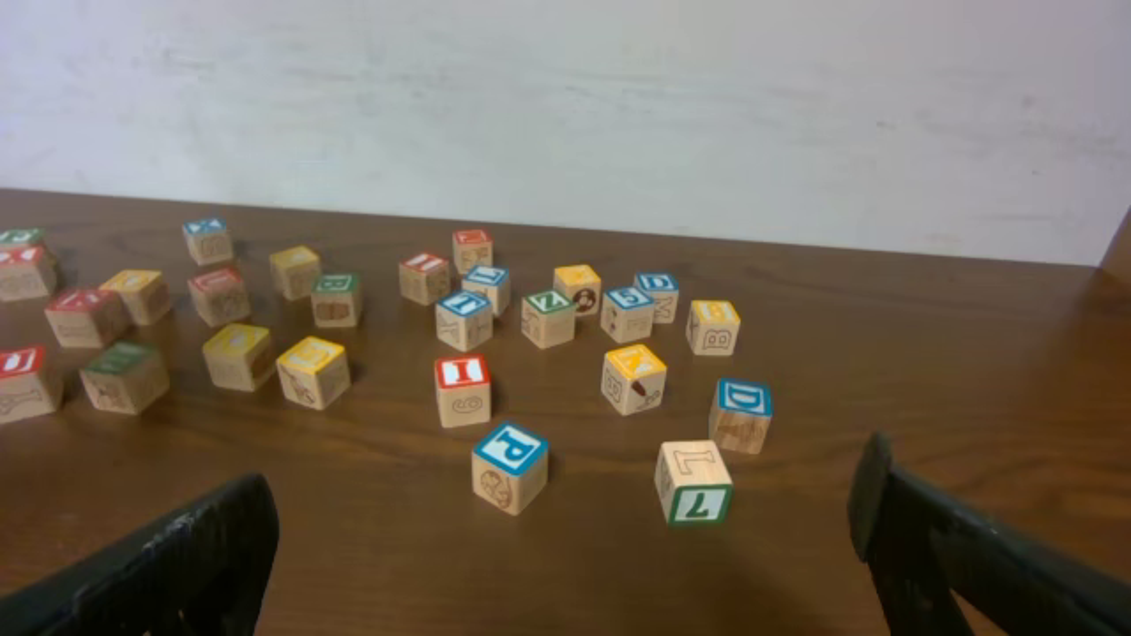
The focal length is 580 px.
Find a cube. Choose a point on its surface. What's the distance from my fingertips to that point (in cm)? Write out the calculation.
Where the fingertips would meet: at (558, 526), depth ~ 9.5 cm
Cube: at (513, 451), depth ~ 29.3 cm
Ahead = object depth - fingertip depth = 29.3 - 9.5 = 19.8 cm
Right of the fingertips ~ -2.3 cm
Down from the fingertips ~ 3.4 cm
Straight-line distance = sqrt(ahead**2 + right**2 + down**2) = sqrt(19.8**2 + (-2.3)**2 + 3.4**2) = 20.2 cm
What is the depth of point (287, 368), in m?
0.345
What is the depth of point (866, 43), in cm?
51.7
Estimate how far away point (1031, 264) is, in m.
0.613
